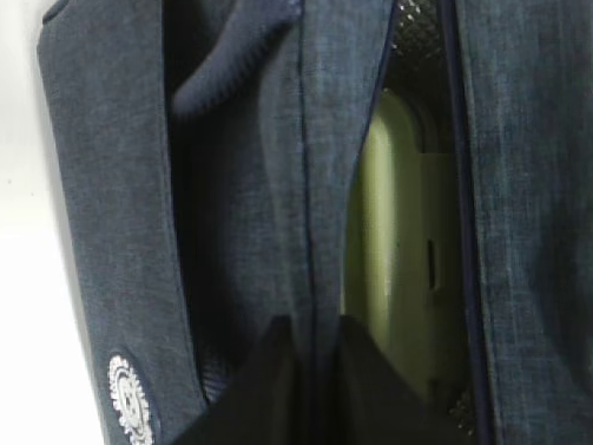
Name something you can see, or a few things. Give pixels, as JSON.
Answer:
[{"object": "lunch box", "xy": [400, 266]}]

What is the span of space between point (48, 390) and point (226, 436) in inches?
10.17

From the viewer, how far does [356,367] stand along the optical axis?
94 millimetres

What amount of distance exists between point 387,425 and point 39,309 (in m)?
0.260

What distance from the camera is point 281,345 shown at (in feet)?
0.337

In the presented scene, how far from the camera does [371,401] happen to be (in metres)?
0.084

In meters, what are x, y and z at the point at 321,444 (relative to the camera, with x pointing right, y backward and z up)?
(0.004, -0.102, -0.038)

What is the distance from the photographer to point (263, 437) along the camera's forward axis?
7.4cm

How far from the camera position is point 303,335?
0.105 m

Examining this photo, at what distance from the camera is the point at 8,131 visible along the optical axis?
28.9cm

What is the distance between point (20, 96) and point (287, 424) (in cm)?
26.7

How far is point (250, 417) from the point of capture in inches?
3.13

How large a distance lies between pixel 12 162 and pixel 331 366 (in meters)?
0.246

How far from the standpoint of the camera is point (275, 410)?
0.267 ft

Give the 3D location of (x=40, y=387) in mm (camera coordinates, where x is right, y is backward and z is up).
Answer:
(-128, -297, -82)
